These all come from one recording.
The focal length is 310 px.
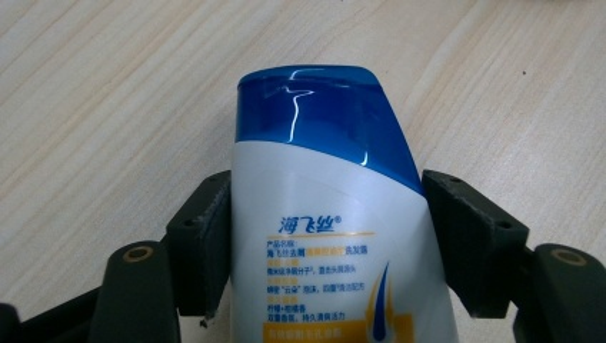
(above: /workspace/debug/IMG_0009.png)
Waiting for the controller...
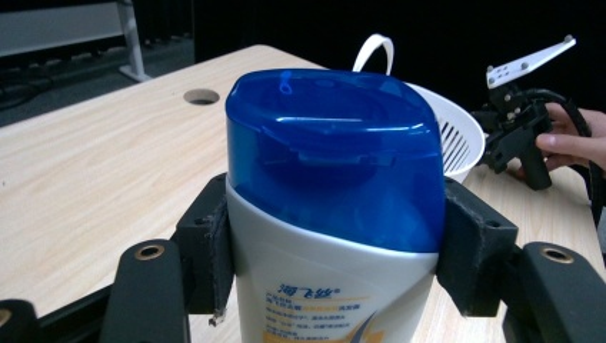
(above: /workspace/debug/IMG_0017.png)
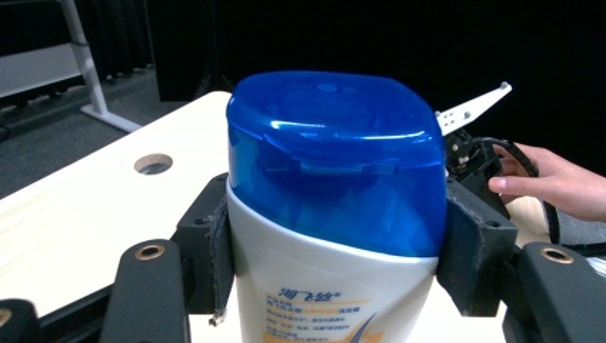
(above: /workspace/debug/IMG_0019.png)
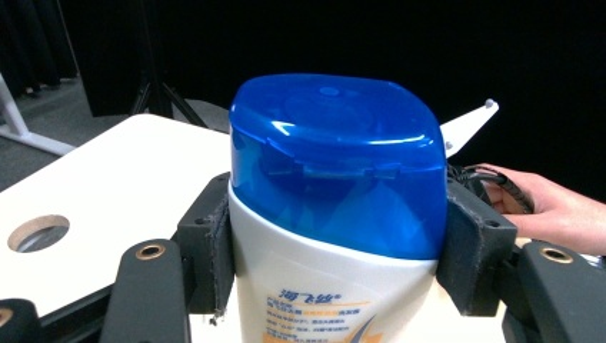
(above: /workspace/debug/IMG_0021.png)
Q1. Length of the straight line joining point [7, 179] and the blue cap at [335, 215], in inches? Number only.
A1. 65

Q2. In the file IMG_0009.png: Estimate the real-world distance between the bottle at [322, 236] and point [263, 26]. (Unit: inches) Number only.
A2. 4

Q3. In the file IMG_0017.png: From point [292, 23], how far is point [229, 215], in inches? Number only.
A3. 56

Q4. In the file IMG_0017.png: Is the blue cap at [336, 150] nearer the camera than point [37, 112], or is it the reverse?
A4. blue cap at [336, 150]

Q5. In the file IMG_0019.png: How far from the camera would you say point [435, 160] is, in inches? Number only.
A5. 3

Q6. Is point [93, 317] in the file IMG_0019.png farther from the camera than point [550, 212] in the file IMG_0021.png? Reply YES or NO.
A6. NO

